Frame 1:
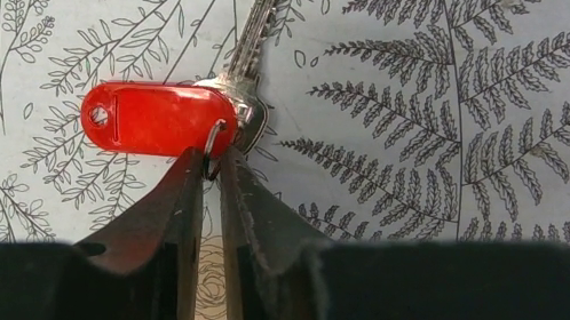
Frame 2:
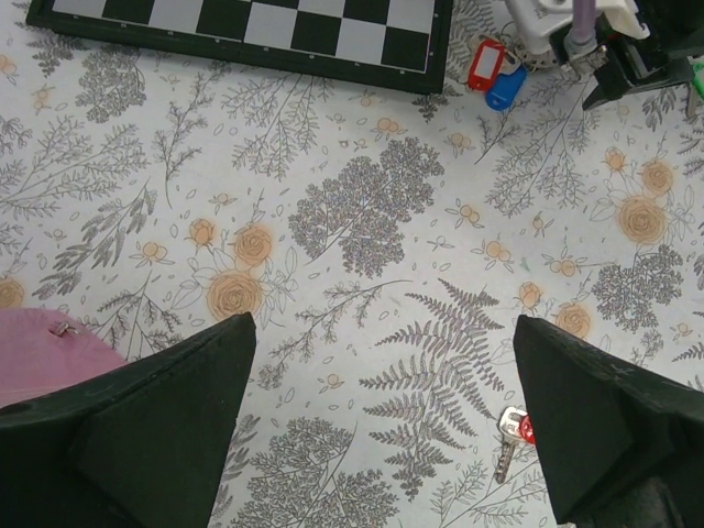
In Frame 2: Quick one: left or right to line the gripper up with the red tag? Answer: right
